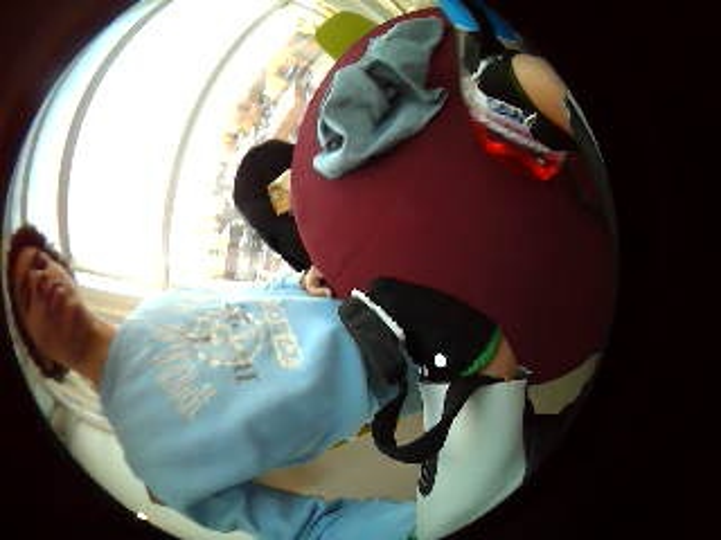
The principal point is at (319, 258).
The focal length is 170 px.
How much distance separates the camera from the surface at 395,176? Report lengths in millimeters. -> roughly 213 mm
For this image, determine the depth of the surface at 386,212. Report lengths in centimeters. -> roughly 22.3 cm
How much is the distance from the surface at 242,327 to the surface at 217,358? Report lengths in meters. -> roughly 0.070 m
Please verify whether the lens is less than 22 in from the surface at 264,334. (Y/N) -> Y
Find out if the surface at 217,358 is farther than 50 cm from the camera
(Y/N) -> N
